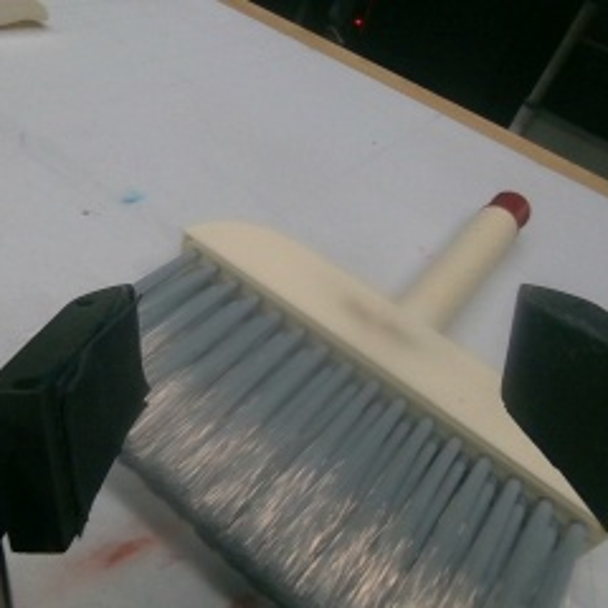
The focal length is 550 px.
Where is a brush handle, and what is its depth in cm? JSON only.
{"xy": [447, 285], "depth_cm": 22.2}
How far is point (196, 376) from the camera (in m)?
0.16
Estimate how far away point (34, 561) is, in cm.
12.9
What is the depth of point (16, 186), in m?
0.23
